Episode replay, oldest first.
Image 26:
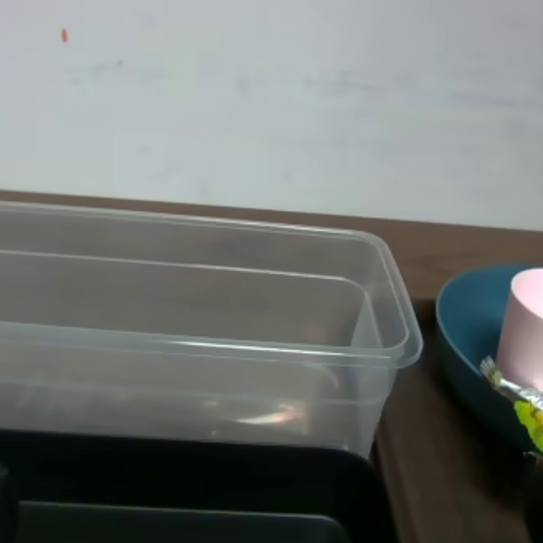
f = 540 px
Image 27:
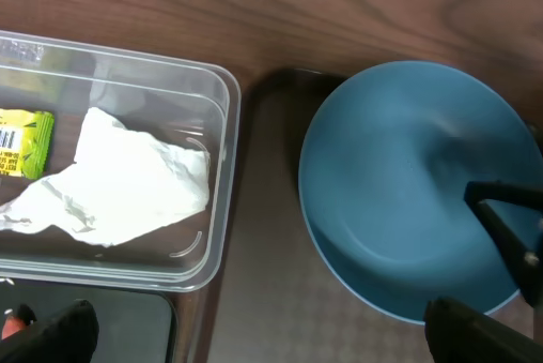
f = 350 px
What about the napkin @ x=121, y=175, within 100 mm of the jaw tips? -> No.
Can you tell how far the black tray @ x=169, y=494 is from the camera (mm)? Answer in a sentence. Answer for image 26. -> It's 267 mm away.
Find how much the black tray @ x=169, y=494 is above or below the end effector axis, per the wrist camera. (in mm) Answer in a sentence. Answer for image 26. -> Jog 133 mm down.
